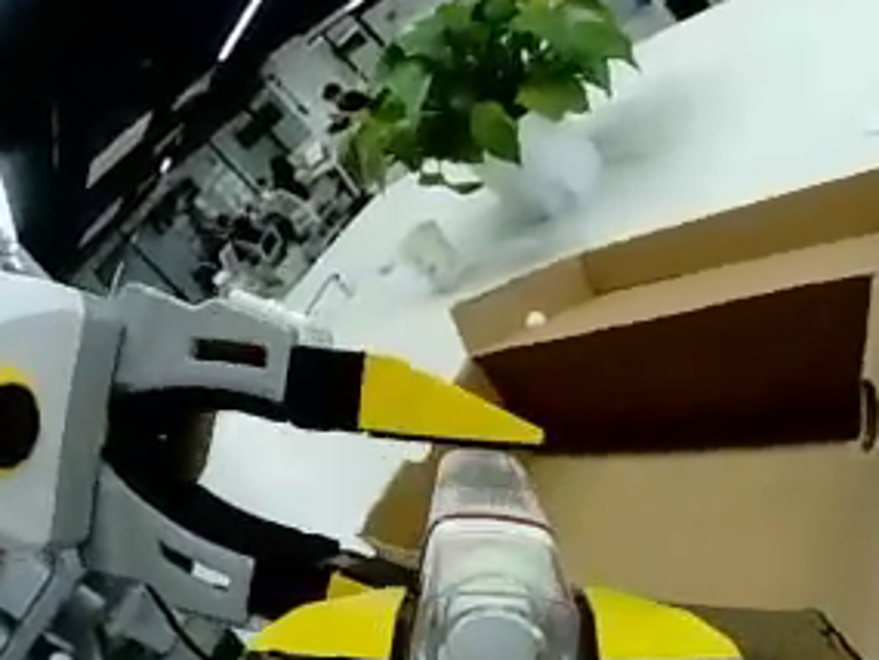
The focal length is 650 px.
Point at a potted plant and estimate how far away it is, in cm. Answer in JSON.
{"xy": [476, 81], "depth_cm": 69.8}
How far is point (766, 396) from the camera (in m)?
0.326
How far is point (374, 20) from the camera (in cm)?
558.5
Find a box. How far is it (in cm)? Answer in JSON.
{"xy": [717, 368], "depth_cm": 33.5}
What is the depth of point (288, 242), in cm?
564.1
